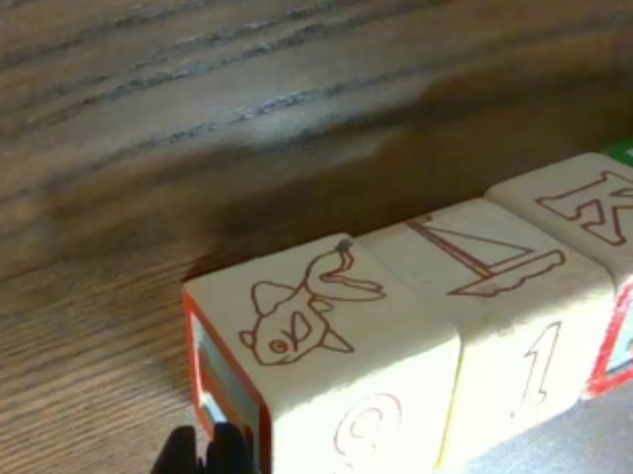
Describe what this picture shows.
A row of pale toy blocks with outlined pictures, letters and numbers sits on a dark wood-grain surface.
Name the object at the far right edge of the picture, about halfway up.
It is a toy block with a letter K on top.
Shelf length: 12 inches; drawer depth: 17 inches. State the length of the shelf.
12 inches
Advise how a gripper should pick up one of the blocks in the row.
Grip opposite sides gently, then lift straight up.
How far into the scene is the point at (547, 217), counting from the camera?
122 millimeters
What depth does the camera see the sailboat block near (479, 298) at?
103 millimeters
